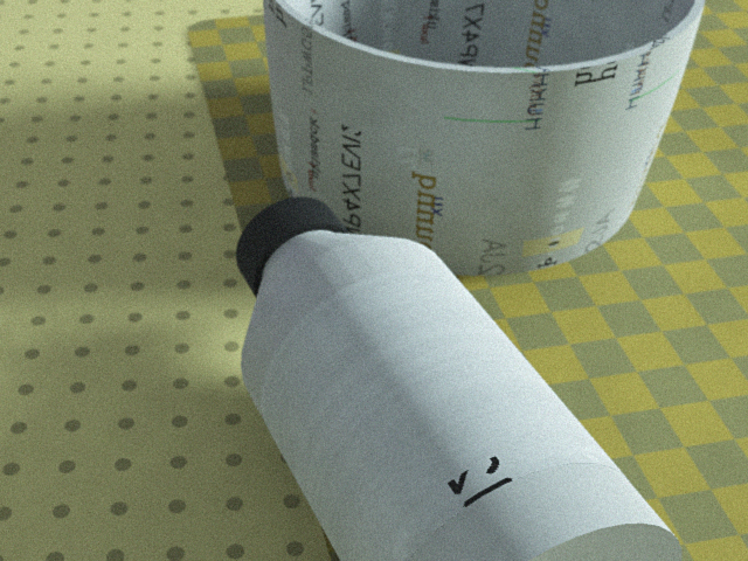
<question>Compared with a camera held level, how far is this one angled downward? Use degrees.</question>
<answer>Around 40°.</answer>
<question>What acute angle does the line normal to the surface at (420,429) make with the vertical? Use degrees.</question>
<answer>Around 26°.</answer>
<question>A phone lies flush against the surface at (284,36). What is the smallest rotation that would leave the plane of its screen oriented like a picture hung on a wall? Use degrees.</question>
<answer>Around 2°.</answer>
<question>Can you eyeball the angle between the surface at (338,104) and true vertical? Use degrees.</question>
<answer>Around 3°.</answer>
